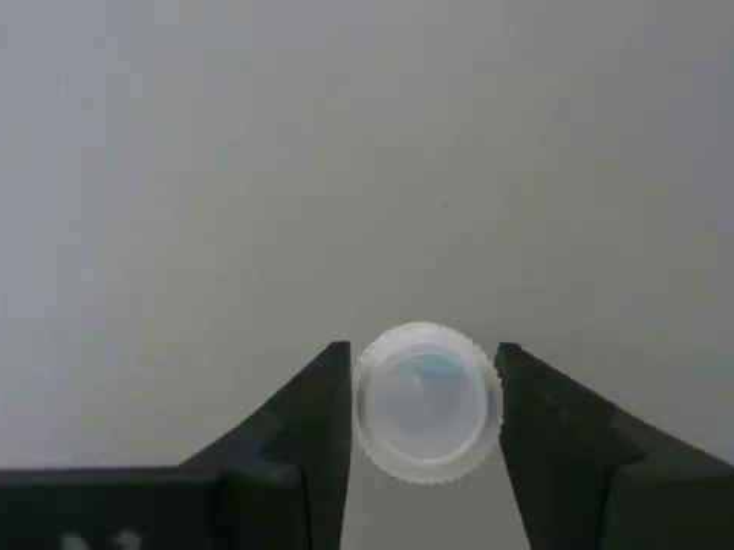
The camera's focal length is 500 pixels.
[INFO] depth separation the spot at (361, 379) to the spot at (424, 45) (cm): 8
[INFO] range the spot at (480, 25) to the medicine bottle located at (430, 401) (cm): 15
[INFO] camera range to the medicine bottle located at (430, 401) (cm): 10
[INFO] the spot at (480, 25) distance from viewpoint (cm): 18
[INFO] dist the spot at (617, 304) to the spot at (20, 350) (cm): 21
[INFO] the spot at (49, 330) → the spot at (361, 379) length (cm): 13
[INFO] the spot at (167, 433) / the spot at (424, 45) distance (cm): 17
